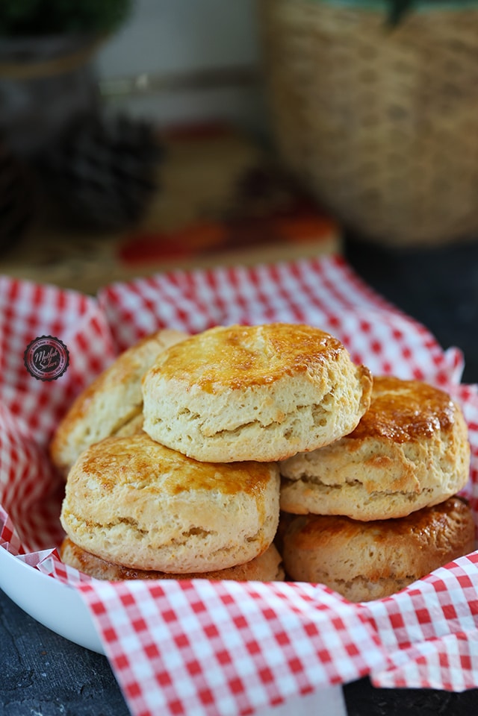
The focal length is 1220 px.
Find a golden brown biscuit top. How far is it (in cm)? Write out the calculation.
Location: (163, 469)
Edge pixels: (78, 460), (269, 479)
Size in the image = √((269 − 78)² + (479 − 460)²) = 192 px
Actual size ≈ 5.6 cm
Depth = focal length × actual size / size in the image = 1220 × 5.6 / 192 = 35.6 cm
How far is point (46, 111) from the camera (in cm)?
60.6
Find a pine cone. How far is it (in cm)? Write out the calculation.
Location: (103, 171)
Edge pixels: (58, 206), (152, 130)
Size in the image = √((152 − 58)² + (206 − 130)²) = 121 px
Actual size ≈ 5.9 cm
Depth = focal length × actual size / size in the image = 1220 × 5.9 / 121 = 59.5 cm
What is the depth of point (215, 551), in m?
0.347
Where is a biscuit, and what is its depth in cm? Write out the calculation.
Location: (255, 392)
Edge pixels: (145, 401), (369, 383)
Size in the image = √((369 − 145)² + (401 − 383)²) = 225 px
Actual size ≈ 6.5 cm
Depth = focal length × actual size / size in the image = 1220 × 6.5 / 225 = 35.2 cm
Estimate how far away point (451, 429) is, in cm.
37.4
